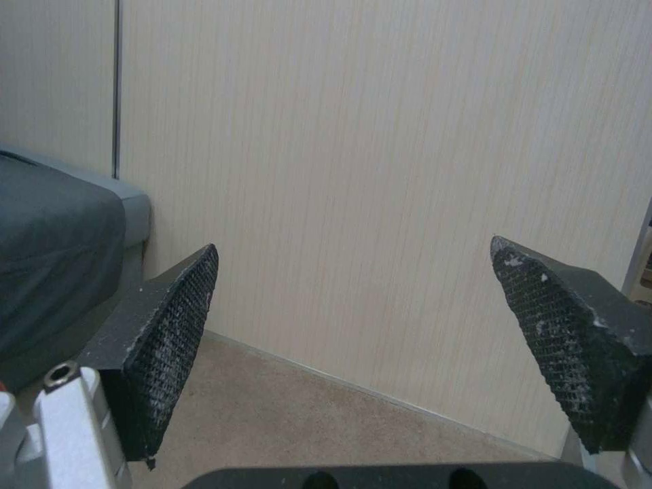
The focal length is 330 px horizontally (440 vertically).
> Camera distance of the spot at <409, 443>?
Around 76.1 cm.
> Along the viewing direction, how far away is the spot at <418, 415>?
Around 84.5 cm.
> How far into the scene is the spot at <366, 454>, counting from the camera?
Around 71.2 cm.
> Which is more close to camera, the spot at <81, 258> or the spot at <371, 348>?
The spot at <81, 258>.
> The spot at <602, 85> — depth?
Around 63.7 cm.
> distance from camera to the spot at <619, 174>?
Around 65.9 cm.
